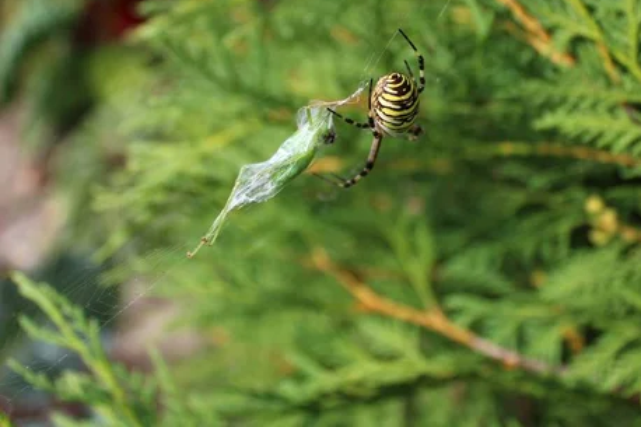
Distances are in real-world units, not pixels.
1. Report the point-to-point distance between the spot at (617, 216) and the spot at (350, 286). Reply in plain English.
About 10.7 cm, straight-line.
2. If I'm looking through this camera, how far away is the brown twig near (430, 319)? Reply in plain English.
Approximately 38.8 cm.
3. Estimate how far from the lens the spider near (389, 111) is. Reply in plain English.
That's 28.0 cm.
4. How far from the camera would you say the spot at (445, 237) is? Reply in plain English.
Its depth is about 39.9 cm.
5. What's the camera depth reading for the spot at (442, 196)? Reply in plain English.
It's roughly 40.3 cm from the lens.
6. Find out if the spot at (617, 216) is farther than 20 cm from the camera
yes
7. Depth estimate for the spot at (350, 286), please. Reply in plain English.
41.0 cm from the camera.
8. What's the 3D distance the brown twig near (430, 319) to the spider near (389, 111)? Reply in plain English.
Estimated: 12.4 cm.
